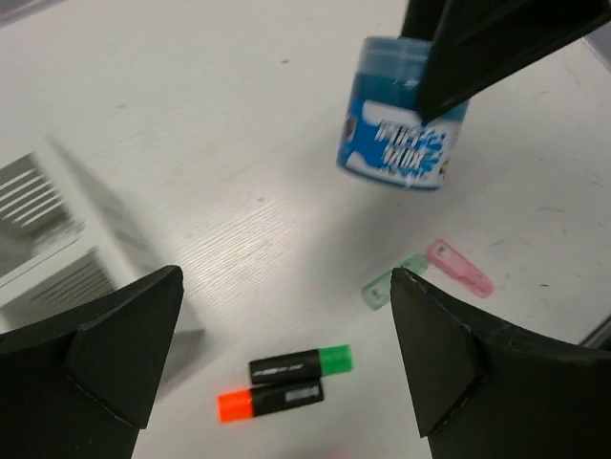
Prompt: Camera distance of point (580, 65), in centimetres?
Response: 52.1

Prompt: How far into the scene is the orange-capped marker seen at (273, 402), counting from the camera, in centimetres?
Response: 36.7

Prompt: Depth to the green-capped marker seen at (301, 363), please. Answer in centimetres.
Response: 37.8

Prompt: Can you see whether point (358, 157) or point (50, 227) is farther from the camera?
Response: point (50, 227)

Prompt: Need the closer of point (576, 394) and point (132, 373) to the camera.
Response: point (576, 394)

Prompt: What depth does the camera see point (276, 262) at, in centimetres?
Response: 41.5

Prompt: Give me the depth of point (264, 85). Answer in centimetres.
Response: 46.6

